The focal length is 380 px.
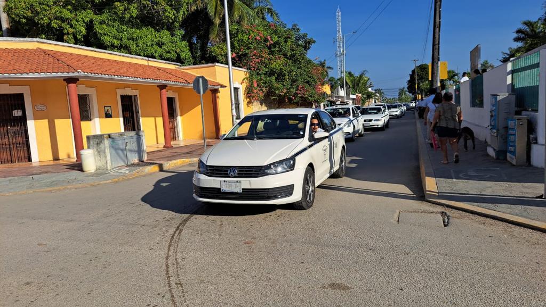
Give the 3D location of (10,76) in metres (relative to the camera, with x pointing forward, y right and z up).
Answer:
(11.26, -7.72, 2.26)

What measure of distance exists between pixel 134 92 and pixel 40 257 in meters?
14.1

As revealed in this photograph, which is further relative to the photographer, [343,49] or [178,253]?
[343,49]

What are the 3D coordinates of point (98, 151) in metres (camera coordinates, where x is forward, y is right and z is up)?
(11.22, -5.13, 0.05)

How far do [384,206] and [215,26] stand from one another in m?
24.3

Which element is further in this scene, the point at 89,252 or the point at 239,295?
the point at 89,252

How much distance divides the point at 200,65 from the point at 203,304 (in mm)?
18611

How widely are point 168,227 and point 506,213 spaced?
468cm

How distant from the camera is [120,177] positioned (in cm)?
1012

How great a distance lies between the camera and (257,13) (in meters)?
32.5

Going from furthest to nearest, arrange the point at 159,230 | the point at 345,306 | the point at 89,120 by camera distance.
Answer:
1. the point at 89,120
2. the point at 159,230
3. the point at 345,306

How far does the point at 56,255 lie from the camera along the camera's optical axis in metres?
4.55

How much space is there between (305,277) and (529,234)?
2.93m

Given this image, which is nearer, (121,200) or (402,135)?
(121,200)

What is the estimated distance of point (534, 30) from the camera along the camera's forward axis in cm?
3319

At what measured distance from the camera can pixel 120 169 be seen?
11.1m

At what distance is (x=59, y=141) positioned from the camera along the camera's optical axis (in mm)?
14344

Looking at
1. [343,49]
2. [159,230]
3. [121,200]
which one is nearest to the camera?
[159,230]

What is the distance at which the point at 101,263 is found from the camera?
4266 millimetres

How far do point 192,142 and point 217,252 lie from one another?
1496cm

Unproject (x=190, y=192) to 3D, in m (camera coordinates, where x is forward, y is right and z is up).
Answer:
(7.72, -1.68, -0.80)

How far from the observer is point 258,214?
5.83 meters

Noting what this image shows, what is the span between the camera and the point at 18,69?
11.4 meters
